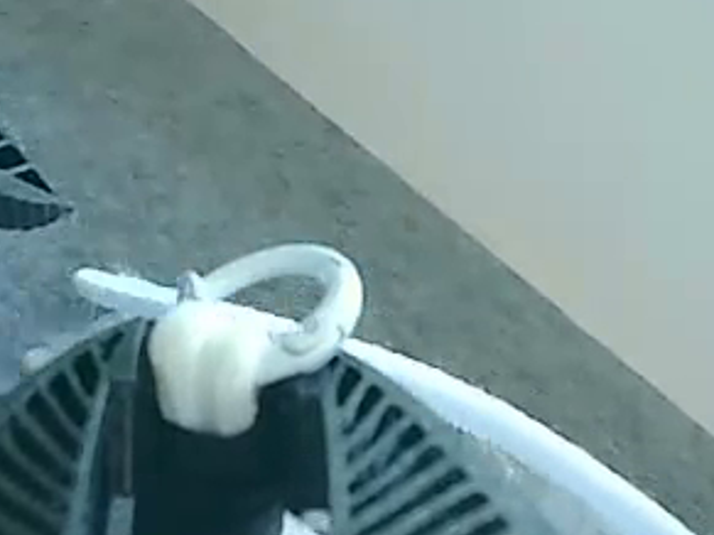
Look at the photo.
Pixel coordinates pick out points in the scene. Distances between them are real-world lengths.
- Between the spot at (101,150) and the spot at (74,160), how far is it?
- around 1.6 cm
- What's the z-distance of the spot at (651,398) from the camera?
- around 49.0 cm
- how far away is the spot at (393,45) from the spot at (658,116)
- around 12.4 cm
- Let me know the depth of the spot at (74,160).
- around 39.4 cm
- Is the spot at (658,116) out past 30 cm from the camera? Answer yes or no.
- yes
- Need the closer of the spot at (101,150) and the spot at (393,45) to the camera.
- the spot at (101,150)
